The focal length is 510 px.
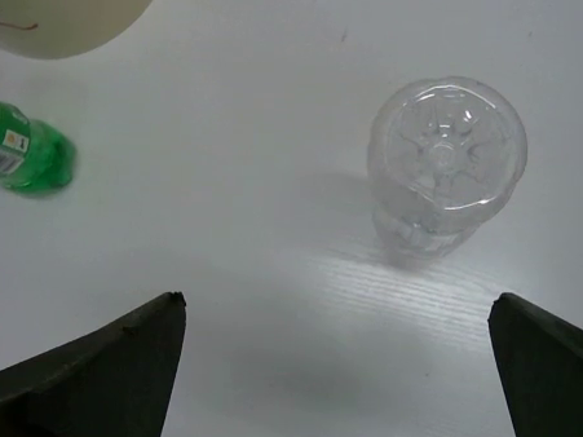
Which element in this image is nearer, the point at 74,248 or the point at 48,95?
the point at 74,248

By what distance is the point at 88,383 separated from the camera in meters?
0.097

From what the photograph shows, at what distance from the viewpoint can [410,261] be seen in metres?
0.389

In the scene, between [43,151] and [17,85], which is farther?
[17,85]

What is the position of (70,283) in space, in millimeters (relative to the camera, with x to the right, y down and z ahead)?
(-181, 54, 436)

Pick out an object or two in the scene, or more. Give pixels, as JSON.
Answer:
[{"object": "clear bottle", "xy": [446, 158]}]

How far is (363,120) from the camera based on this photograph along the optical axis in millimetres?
416

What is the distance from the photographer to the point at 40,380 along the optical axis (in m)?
0.088

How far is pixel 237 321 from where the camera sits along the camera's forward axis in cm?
40.5

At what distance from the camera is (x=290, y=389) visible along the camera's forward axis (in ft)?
1.272

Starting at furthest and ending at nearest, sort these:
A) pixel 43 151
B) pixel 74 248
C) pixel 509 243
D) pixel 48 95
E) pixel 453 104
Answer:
pixel 48 95, pixel 74 248, pixel 43 151, pixel 509 243, pixel 453 104

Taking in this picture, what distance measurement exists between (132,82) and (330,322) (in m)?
0.269

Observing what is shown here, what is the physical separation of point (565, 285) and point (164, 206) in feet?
1.065

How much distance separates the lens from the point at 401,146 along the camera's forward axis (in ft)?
0.658

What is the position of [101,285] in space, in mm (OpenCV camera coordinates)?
(-154, 55, 431)

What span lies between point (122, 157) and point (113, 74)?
7.7cm

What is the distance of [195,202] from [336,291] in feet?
0.451

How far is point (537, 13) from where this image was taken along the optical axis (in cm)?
40.7
